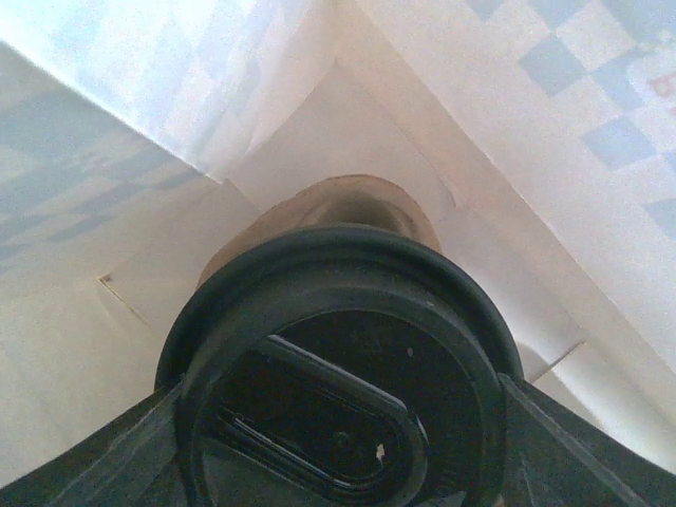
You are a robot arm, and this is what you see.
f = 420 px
The black lid at [349, 370] is how far from the camera? Report lengths in mm.

I'd say 88 mm.

Could you figure out which of pixel [520, 310] and pixel [349, 477] is farther away?

I think pixel [520, 310].

How far from the camera would you say pixel [566, 472] is? Report lengths in mm.

The depth is 69 mm.

Ranking pixel [371, 454] and pixel [100, 444] by distance from the camera, which comes out farther?

Pixel [371, 454] sits farther back.

Is pixel [381, 397] in excess of 40 mm from the lens?

yep

If you stretched a string from the black lid at [349, 370] straight to pixel [520, 310], how long would it be? Report lengths in mm.

Best guess: 170 mm.

If you measured straight from pixel [371, 454] to pixel [381, 397] with a ruler, what would you get? Report lengths in mm.

Approximately 15 mm.

